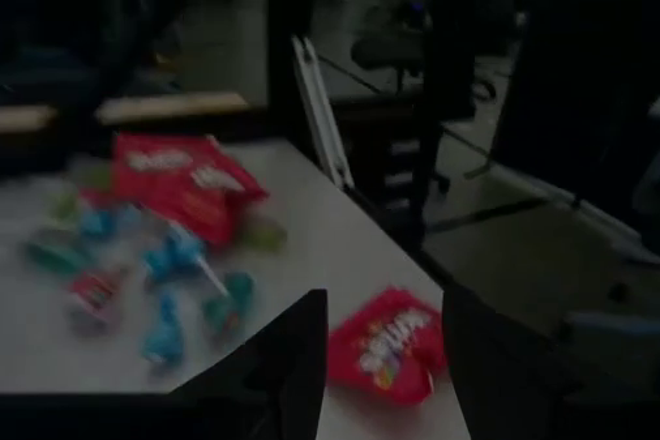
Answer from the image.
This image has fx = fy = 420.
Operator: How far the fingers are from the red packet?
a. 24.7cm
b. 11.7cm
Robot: b
